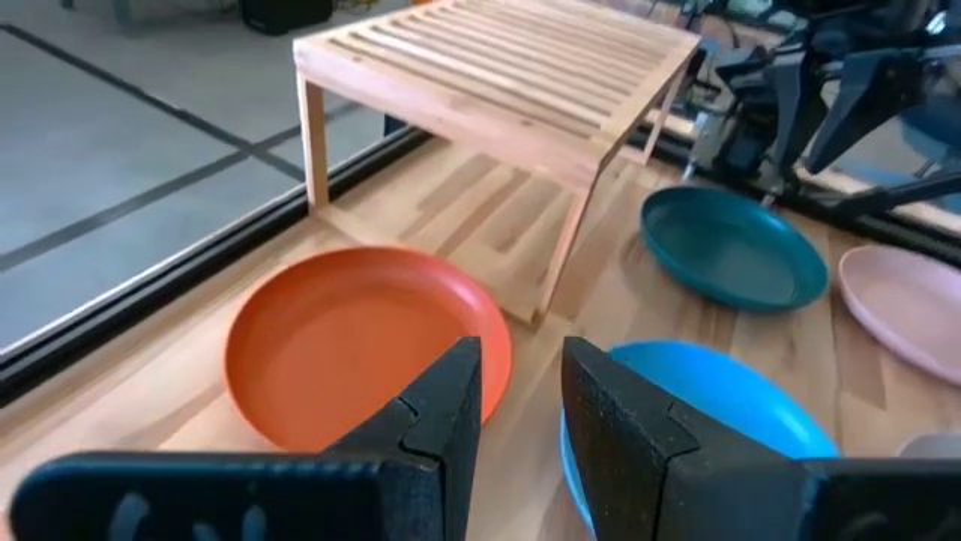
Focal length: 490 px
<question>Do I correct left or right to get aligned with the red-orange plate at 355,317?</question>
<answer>left</answer>
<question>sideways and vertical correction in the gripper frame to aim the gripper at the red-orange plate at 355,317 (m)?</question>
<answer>left: 0.114 m, down: 0.109 m</answer>
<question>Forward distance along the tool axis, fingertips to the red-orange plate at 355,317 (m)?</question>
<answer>0.257 m</answer>
